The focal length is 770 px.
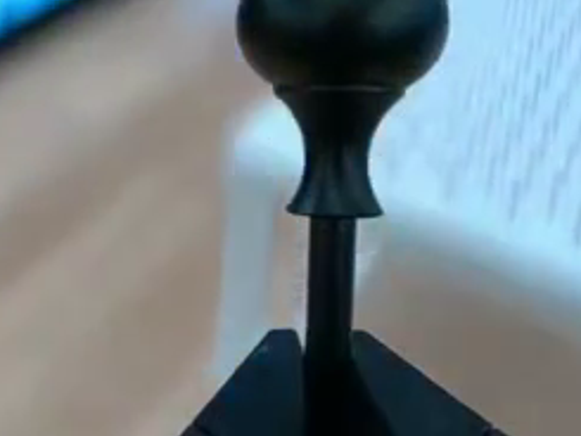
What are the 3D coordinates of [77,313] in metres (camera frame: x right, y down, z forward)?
(-0.104, 0.047, 0.366)

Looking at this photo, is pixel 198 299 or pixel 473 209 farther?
pixel 198 299

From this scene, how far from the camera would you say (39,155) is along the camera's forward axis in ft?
1.51

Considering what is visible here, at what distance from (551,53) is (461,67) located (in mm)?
38

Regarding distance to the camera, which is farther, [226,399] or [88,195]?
[88,195]

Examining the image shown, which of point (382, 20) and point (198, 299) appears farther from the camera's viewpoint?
point (198, 299)

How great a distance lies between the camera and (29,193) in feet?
1.41

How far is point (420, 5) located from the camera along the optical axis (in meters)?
0.09

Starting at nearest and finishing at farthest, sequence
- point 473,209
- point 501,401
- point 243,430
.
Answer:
point 243,430 < point 473,209 < point 501,401

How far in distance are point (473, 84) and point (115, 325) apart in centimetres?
20.3

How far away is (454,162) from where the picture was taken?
0.22 metres

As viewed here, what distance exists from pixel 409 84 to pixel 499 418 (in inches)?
11.25

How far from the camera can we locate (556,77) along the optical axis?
263mm

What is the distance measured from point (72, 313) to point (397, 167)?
211 millimetres

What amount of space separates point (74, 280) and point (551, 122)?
244mm

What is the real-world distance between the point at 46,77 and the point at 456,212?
1.310 ft

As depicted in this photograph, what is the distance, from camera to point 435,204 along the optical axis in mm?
204

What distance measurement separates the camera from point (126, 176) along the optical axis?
0.45 metres

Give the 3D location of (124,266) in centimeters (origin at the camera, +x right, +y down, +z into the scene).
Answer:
(-8.7, 2.5, 39.4)

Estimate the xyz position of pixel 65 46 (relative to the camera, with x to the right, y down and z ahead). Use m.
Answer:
(-0.167, -0.127, 0.559)

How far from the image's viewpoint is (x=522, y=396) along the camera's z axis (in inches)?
14.03

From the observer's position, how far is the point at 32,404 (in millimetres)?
323

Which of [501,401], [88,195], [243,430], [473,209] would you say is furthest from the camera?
[88,195]
